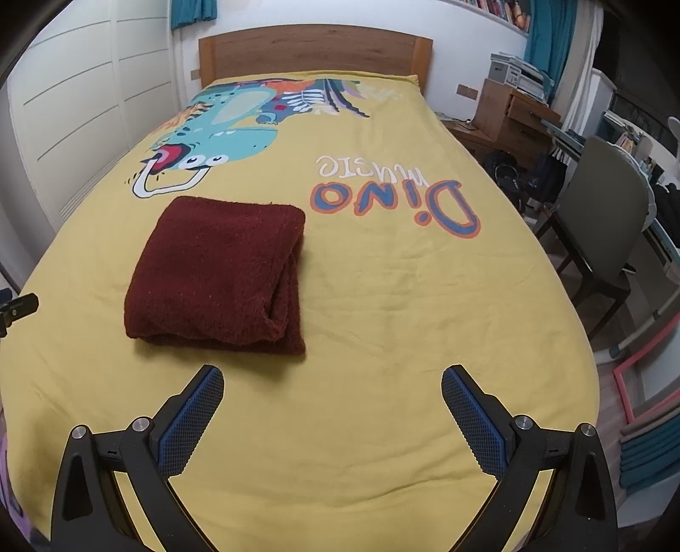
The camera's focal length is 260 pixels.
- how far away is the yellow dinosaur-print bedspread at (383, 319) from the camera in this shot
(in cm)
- The yellow dinosaur-print bedspread at (383, 319) has a depth from the camera of 33.8 centimeters.
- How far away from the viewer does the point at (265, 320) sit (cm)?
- From where the picture was taken, the point at (265, 320) is about 23.7 centimeters away.
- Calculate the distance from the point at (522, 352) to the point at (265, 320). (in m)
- The 3D distance between the point at (522, 352) and the point at (265, 320) comes to 0.354 meters.
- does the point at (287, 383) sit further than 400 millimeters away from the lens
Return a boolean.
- False
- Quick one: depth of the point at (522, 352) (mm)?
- The distance from the camera to the point at (522, 352) is 309 millimeters.
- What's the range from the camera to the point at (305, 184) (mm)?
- Relative to the camera, the point at (305, 184) sits at a depth of 514 millimeters.
